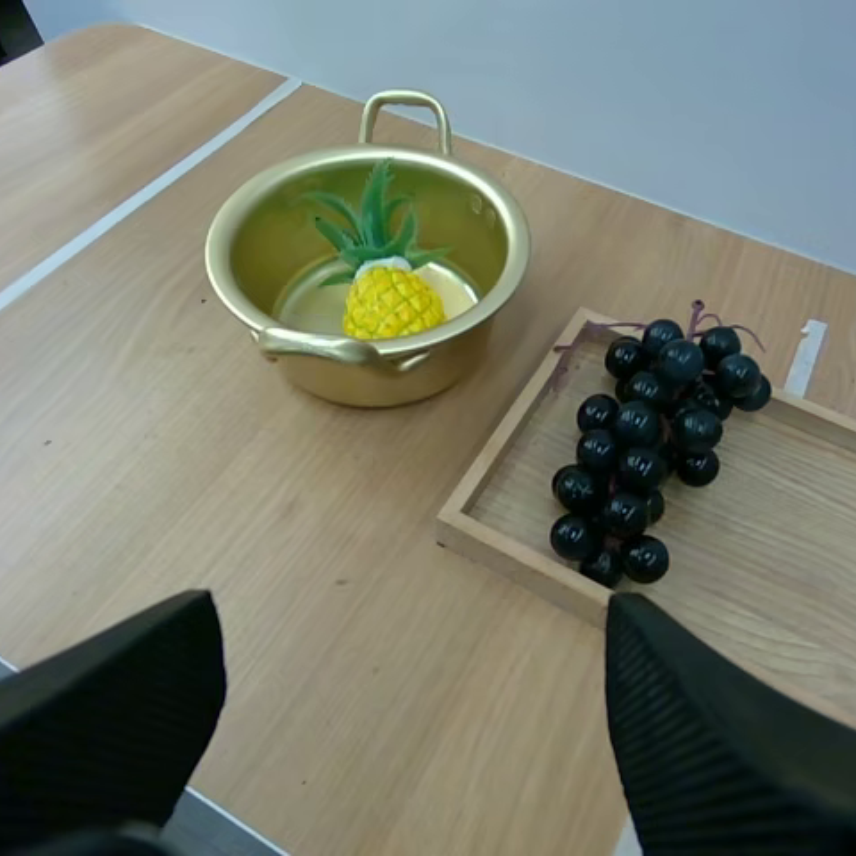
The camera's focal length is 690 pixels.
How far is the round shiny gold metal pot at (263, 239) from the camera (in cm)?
39.7
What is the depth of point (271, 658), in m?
0.302
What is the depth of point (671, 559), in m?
0.329
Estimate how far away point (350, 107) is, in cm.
55.5
